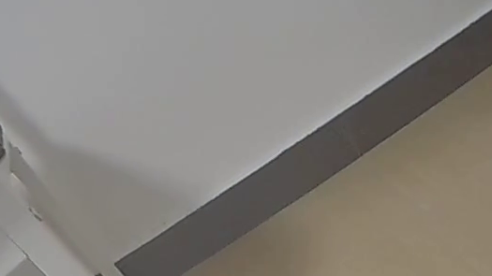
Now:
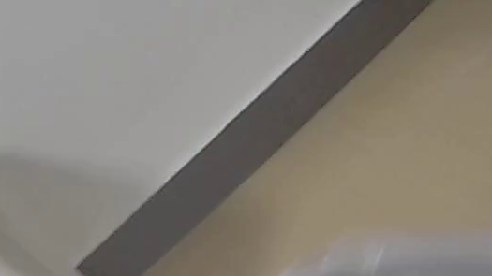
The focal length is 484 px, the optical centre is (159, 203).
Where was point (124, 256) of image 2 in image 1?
[162, 259]
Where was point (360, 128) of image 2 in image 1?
[405, 180]
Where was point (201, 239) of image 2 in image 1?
[238, 255]
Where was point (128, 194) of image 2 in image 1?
[178, 202]
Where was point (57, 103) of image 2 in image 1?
[127, 108]
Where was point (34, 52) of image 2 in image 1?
[113, 57]
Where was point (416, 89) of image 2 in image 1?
[463, 154]
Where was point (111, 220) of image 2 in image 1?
[157, 224]
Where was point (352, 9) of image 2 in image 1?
[415, 64]
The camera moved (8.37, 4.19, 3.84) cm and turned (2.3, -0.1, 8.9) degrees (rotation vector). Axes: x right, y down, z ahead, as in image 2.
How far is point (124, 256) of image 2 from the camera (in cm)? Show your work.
Match in image 1: (162, 259)
Lens distortion: small
Without the rotation = (162, 259) rotated by (-2.3, 0.1, -8.9) degrees = (173, 278)
Disparity in x = 173 - 124 = 49 px
Pixels from centre = 173 - 159 = 14 px
Depth = (focal length × move right - pixels from centre × move ahead) / disparity = (484 × 8.37 - 14 × 3.84) / 49 = (4051.08 - 53.76) / 49 = 3997.32 / 49 = 81.6 cm
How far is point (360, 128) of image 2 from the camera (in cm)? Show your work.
Match in image 1: (405, 180)
Lens distortion: too large to triangulate
Estimated depth ≈ 66.1 cm
